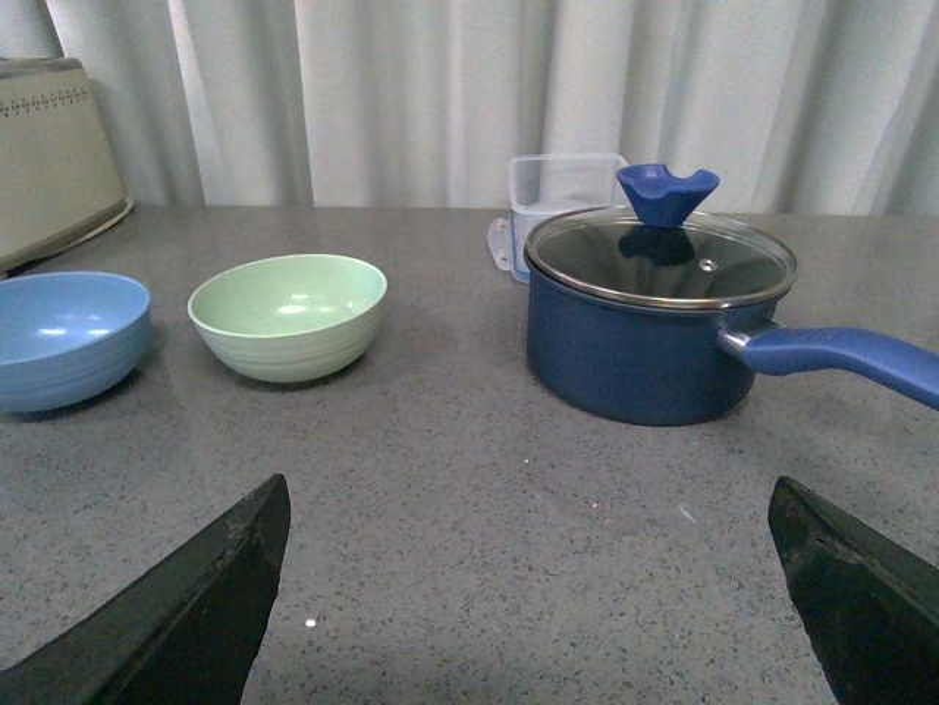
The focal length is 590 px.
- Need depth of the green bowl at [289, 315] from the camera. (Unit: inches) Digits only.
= 18.4
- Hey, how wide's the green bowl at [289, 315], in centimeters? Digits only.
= 11.5
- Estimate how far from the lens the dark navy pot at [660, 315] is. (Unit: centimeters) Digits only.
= 31.6
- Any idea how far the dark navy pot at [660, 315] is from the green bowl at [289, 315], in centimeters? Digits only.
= 29.0
